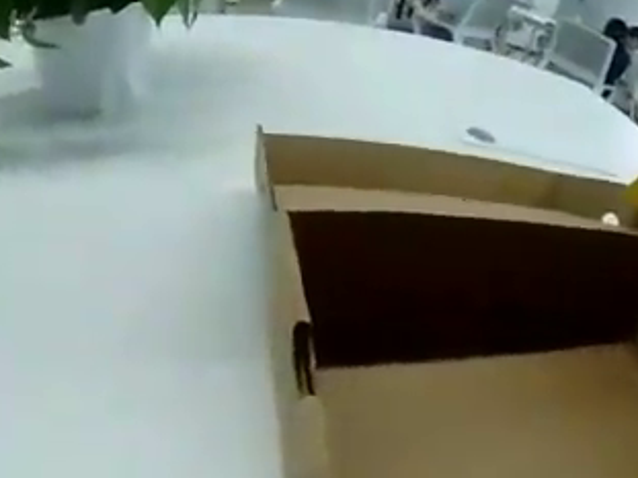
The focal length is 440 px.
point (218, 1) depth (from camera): 106.6 inches
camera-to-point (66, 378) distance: 8.0 inches
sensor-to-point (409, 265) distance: 8.6 inches
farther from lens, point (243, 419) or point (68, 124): point (68, 124)
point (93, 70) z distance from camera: 16.1 inches
